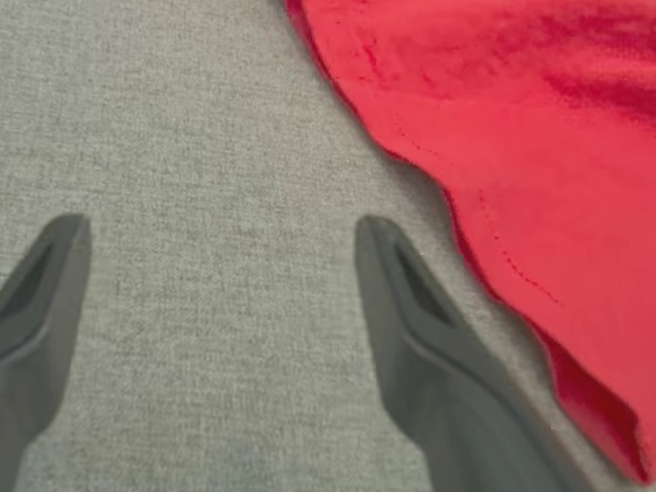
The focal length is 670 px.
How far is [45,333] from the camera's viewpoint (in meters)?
0.077

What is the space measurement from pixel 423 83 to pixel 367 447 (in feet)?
0.456

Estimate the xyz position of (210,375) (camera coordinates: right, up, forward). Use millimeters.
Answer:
(-27, -30, 153)

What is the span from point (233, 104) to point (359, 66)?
0.171 ft

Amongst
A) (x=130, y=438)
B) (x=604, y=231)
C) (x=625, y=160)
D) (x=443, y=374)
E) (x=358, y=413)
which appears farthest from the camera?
(x=625, y=160)

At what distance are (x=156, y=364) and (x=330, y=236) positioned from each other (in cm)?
6.4

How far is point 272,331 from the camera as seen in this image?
6.50 inches

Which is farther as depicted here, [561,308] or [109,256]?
[561,308]

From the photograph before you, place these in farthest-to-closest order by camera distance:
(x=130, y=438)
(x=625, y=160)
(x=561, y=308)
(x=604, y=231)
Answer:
1. (x=625, y=160)
2. (x=604, y=231)
3. (x=561, y=308)
4. (x=130, y=438)

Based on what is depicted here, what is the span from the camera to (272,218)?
186 millimetres

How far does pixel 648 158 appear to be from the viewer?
10.21 inches

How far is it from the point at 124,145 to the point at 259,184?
0.135 ft

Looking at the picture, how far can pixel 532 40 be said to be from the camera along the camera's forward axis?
0.262 m

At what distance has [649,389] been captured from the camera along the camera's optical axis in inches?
7.46

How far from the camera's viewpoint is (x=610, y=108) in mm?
272

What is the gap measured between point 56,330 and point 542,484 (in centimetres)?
5.7

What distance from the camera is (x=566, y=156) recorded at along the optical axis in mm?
245

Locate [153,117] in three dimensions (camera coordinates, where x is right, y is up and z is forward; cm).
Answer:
(-5.3, 3.9, 19.5)

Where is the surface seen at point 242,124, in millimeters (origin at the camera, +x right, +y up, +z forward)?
(-27, 38, 206)

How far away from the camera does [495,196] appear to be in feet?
0.694

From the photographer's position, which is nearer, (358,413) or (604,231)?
(358,413)

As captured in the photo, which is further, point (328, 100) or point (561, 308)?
point (328, 100)

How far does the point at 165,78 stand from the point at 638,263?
0.514 ft
